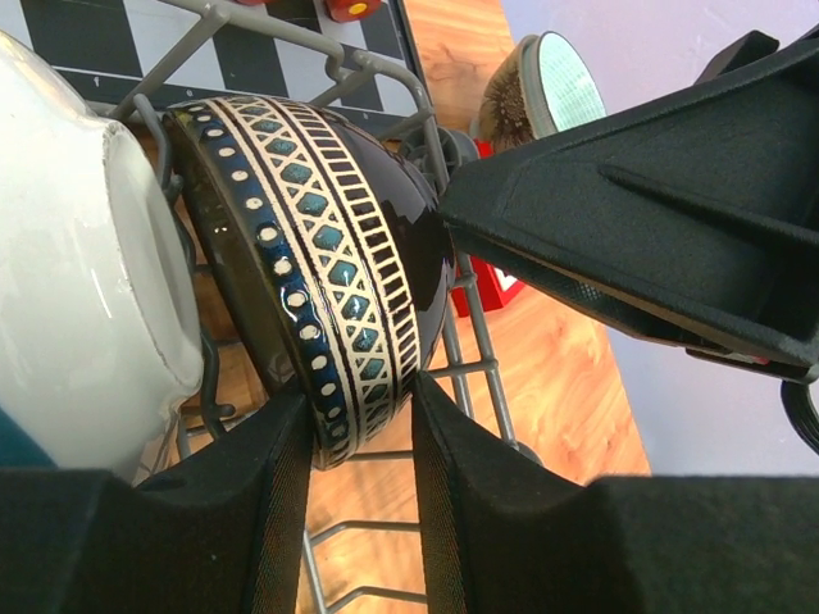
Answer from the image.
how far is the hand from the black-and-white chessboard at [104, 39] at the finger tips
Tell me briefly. Right now, the black-and-white chessboard at [104, 39] is 14.7 centimetres from the gripper tips.
